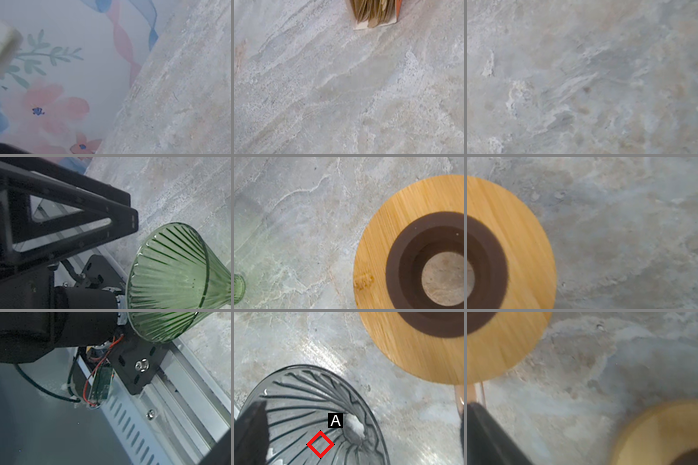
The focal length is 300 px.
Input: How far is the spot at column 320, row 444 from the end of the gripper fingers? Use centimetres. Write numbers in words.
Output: Twenty centimetres
